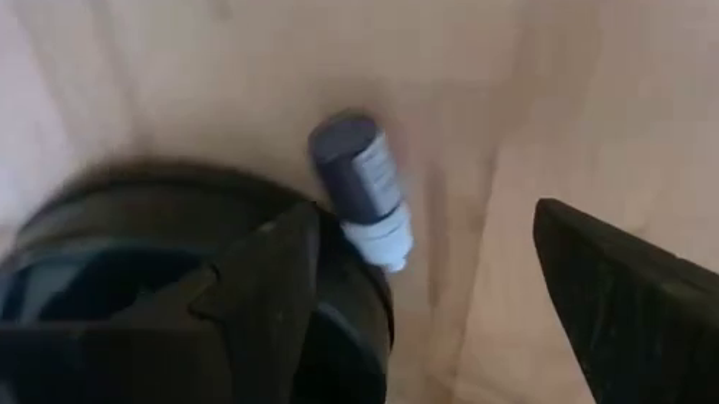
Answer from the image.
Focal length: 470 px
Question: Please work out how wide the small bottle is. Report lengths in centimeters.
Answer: 1.8 cm

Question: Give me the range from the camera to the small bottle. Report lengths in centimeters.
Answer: 10.7 cm

